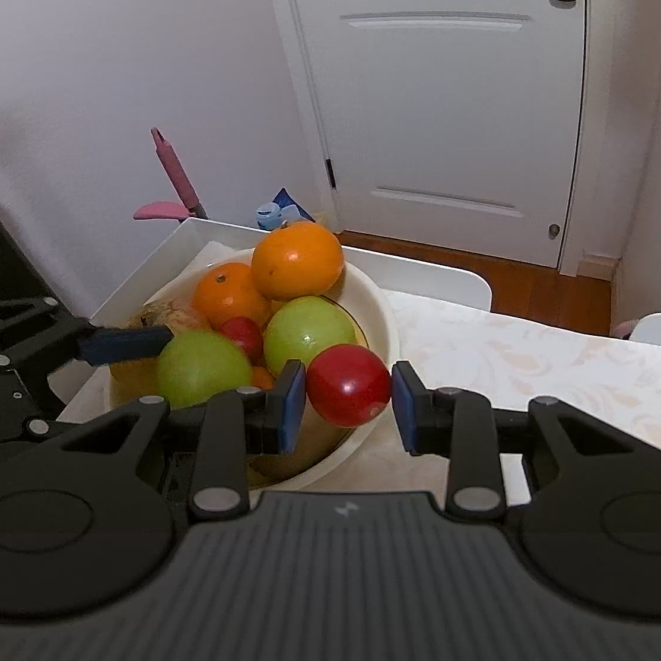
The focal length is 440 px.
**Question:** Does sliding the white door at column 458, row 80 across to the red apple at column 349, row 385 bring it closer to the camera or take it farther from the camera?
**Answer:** closer

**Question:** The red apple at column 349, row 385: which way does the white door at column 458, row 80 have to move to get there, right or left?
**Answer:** left

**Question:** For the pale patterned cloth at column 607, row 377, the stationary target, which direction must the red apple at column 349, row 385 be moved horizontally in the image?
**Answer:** right

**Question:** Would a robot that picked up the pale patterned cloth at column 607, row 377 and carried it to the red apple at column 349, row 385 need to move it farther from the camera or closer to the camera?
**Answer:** closer

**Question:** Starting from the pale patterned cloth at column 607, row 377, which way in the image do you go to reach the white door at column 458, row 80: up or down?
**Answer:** up

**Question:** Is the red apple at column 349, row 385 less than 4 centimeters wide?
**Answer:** yes

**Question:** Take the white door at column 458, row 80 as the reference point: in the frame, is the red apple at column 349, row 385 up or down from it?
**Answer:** down

